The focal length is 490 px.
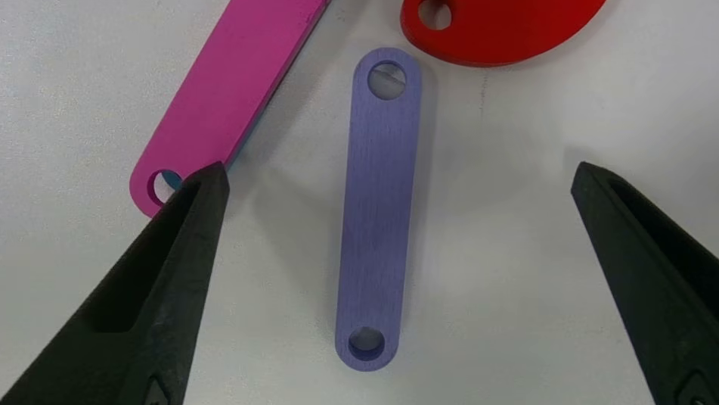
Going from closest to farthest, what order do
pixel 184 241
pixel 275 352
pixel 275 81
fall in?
pixel 184 241, pixel 275 81, pixel 275 352

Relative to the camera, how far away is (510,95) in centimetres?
13.3

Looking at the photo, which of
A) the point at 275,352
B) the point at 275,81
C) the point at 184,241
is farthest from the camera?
the point at 275,352

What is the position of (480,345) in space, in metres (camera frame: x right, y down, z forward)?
(0.036, 0.042, 0.143)

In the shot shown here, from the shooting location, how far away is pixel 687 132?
13.5 cm

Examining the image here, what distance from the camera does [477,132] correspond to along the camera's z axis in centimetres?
13.5

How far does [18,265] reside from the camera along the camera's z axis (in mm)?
139

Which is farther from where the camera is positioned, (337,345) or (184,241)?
(337,345)

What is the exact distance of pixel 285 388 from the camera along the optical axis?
0.474 ft

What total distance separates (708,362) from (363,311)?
82mm

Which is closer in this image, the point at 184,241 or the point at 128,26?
the point at 184,241

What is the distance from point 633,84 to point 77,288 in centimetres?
16.7

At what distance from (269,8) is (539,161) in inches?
3.26

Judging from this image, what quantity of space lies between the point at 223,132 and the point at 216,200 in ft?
0.062

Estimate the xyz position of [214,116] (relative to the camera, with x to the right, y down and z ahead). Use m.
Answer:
(-0.036, -0.022, 0.123)

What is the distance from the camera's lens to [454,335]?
0.143 metres

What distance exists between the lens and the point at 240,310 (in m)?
0.141

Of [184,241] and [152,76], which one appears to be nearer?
[184,241]

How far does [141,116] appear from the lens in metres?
0.134

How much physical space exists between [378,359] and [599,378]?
0.219 ft

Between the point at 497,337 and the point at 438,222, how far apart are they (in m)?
0.039

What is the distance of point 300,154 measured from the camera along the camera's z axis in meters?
0.135

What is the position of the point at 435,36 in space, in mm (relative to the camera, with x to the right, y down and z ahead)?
(20, -42, 124)
